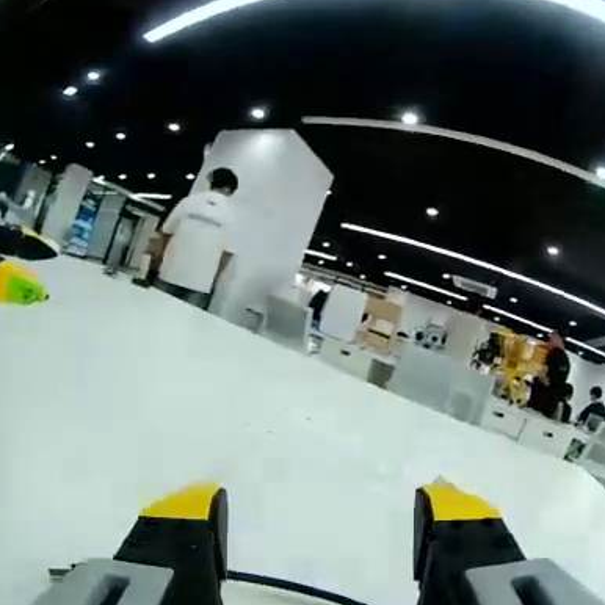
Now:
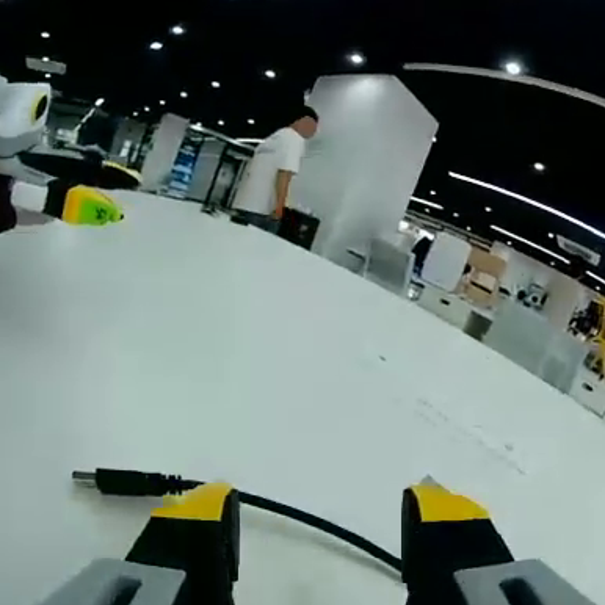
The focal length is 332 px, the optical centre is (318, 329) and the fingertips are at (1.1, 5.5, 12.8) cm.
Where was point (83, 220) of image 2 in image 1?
[10, 298]
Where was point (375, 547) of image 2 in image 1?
[335, 595]
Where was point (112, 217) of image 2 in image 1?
[38, 297]
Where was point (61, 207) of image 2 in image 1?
out of view
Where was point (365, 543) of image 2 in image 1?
[323, 593]
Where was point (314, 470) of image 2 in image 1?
[253, 536]
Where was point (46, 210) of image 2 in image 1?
out of view
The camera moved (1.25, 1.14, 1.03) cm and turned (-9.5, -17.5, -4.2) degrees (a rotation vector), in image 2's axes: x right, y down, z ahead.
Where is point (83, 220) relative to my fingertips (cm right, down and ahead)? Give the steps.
In image 1: (10, 298)
Lens distortion: too large to triangulate
Depth: about 19.1 cm
Right of the camera: about -17.4 cm
Down from the camera: about -8.2 cm
From the fingertips = (right, down, depth) - fingertips = (-17.4, -8.2, 19.1) - (1.1, 5.5, 12.8) = (-18.5, -13.7, 6.3) cm
Is that point where the fingertips would close? no
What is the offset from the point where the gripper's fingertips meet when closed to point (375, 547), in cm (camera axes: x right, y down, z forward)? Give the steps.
In image 1: (335, 595)
Lens distortion: too large to triangulate
Depth: about 14.3 cm
Right of the camera: about 2.9 cm
Down from the camera: about 11.3 cm
From the fingertips = (right, down, depth) - fingertips = (2.9, 11.3, 14.3) - (1.1, 5.5, 12.8) = (1.8, 5.8, 1.5) cm
Is that point where the fingertips would close? no
